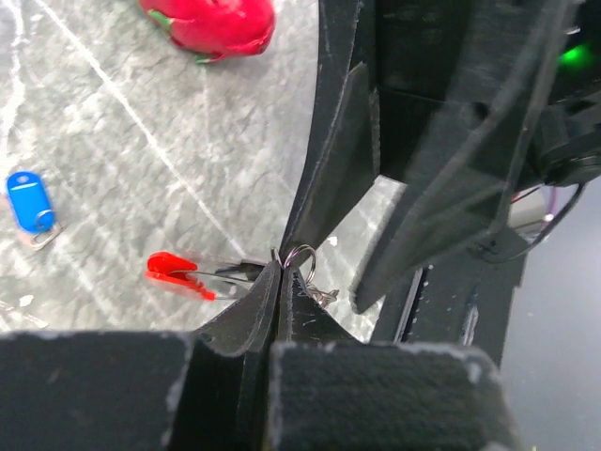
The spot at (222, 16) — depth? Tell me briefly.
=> Somewhere near 282 millimeters.
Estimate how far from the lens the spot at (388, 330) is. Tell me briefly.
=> 353 millimeters or so.
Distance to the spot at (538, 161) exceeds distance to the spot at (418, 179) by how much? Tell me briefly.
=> 243 millimeters, approximately.
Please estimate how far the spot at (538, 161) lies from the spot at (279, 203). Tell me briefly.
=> Somewhere around 267 millimeters.
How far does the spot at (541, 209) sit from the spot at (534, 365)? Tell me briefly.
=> 200 millimeters or so.
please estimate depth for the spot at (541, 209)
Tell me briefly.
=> Looks like 477 millimeters.
